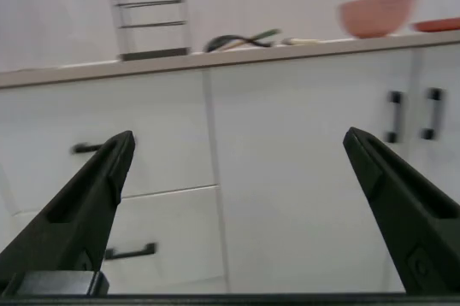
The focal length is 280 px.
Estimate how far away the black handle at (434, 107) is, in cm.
53.9
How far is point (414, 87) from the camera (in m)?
0.531
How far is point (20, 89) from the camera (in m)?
0.455
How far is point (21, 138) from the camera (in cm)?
48.5
